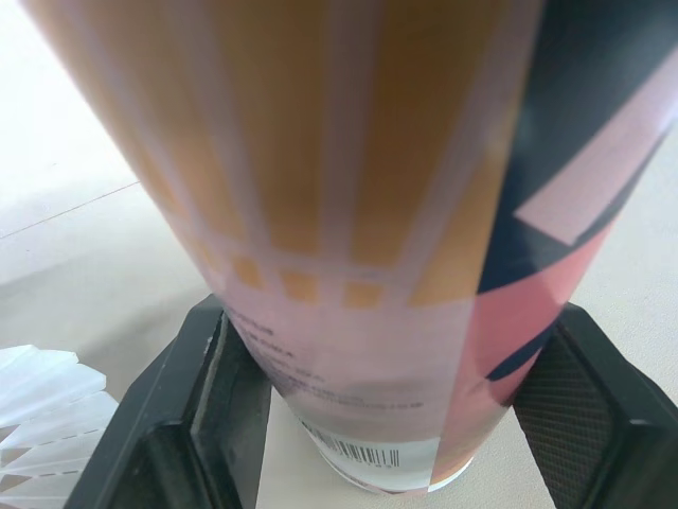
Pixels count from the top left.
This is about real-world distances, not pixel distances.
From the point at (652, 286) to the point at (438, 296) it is 10 centimetres.
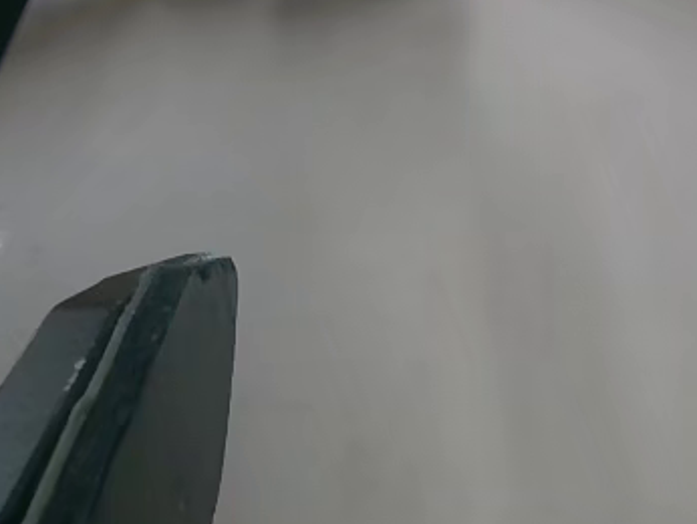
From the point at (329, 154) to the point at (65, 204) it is 8 centimetres.
